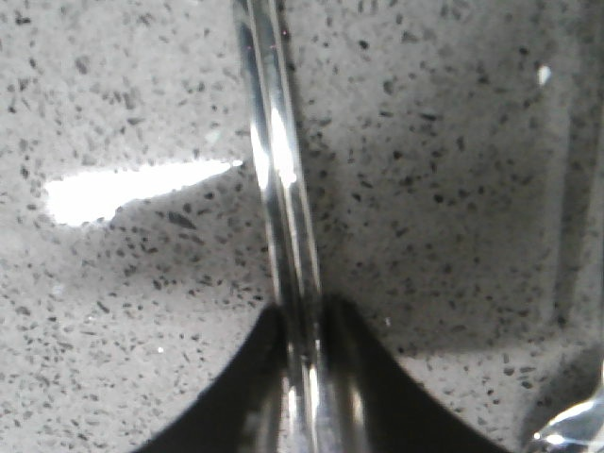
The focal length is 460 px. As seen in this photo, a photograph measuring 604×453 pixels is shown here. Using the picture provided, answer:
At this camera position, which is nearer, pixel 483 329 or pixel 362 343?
pixel 362 343

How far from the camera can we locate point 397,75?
0.100m

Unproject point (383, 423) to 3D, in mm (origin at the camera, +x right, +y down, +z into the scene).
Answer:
(12, 30, 67)

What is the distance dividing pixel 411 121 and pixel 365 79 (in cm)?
1.4

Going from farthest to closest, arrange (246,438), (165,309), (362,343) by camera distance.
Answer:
(165,309) → (362,343) → (246,438)

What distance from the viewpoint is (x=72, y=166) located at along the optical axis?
0.108m

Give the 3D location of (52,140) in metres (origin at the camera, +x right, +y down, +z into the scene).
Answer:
(-0.056, -0.017, 0.106)

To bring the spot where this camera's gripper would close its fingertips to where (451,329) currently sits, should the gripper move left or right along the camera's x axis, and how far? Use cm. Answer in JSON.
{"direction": "right", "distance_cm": 3.7}

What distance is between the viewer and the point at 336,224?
0.367ft

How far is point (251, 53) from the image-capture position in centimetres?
9.8

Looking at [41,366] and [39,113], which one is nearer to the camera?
[39,113]

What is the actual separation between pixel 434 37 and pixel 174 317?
9.1cm

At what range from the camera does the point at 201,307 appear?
0.121 metres

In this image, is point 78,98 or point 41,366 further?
point 41,366

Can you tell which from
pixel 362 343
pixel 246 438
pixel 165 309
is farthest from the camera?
pixel 165 309

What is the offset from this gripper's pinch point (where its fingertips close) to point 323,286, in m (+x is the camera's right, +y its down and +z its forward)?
(0.003, -0.014, 0.000)

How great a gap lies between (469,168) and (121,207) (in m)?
0.082

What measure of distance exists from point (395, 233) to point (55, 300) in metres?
0.088

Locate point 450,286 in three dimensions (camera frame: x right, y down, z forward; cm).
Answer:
(3.8, 1.8, 11.8)

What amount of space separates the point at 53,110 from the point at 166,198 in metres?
0.030

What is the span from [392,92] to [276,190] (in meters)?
0.033

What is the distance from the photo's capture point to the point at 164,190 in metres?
0.109

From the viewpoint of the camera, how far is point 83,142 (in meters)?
0.106

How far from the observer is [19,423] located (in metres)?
0.136

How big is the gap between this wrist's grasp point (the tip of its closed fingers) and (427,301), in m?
0.032

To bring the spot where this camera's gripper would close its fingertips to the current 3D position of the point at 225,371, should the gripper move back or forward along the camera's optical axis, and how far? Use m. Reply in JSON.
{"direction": "back", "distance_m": 0.032}

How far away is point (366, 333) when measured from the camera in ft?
0.318
